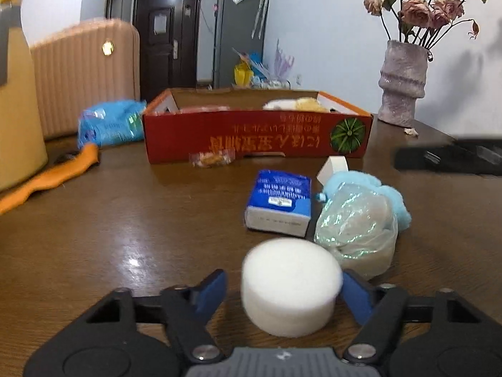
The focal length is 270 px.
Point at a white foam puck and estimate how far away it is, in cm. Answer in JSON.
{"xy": [290, 288], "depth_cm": 12.8}
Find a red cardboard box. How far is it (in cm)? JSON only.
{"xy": [251, 138], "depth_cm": 34.4}
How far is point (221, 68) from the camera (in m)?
2.681
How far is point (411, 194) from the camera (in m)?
0.320
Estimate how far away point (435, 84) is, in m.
0.731
